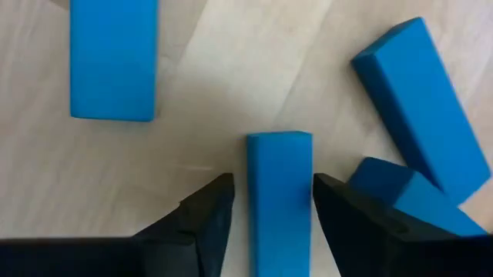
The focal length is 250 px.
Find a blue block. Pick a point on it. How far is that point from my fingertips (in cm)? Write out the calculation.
Where the fingertips would meet: pixel (272, 182), depth ≈ 10.9 cm
Blue block: pixel (279, 195), depth ≈ 9.5 cm
Ahead = object depth − fingertip depth = 9.5 − 10.9 = -1.4 cm
Right of the fingertips ≈ 0.1 cm
Down from the fingertips ≈ 0.3 cm
Total distance = √(ahead² + right² + down²) = √((-1.4)² + 0.1² + 0.3²) = 1.4 cm
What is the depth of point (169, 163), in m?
0.094
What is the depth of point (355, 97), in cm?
10.6
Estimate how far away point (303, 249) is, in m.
0.101
